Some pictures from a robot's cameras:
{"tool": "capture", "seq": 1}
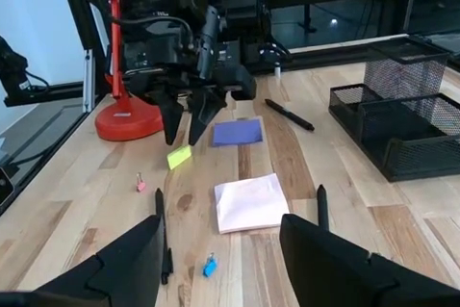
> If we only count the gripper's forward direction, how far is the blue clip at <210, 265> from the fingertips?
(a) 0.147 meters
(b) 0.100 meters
a
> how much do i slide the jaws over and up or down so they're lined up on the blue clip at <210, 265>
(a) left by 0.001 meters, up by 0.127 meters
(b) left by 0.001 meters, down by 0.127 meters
b
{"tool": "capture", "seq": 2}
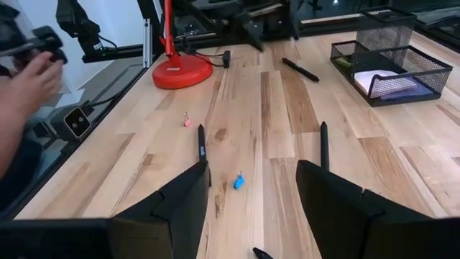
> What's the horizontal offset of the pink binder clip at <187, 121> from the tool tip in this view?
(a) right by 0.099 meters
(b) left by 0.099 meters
b
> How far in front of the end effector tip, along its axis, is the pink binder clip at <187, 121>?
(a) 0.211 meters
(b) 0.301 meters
b
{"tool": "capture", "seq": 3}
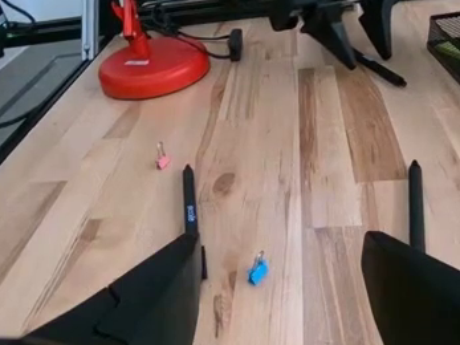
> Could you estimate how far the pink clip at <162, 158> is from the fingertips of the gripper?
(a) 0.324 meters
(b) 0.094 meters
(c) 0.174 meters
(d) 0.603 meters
a
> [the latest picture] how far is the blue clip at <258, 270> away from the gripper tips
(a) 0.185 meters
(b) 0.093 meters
a
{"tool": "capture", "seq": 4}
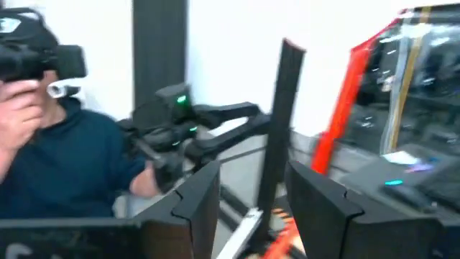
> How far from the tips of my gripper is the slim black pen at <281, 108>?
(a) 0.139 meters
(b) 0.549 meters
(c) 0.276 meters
c
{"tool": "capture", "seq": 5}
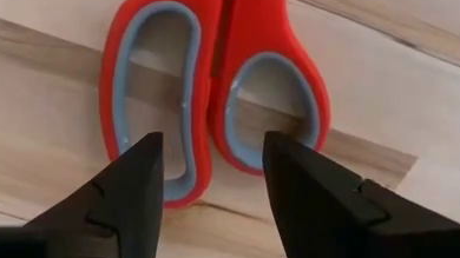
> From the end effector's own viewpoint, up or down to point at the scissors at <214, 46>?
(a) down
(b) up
b
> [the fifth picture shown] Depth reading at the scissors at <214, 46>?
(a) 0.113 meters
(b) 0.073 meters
a
